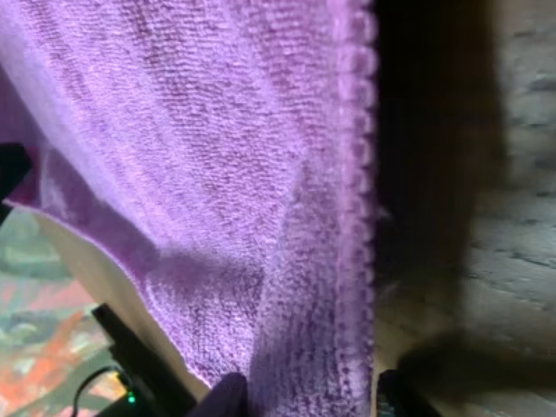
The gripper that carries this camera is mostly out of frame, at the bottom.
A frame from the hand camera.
(1) Where do I need to move, side to side and up and down, to be pointing at the soft orchid-purple microfibre cloth near x=181, y=99? Use centimetres. A rough figure will do. Just the number. Positive means left and down.
Solution: (3, -6)
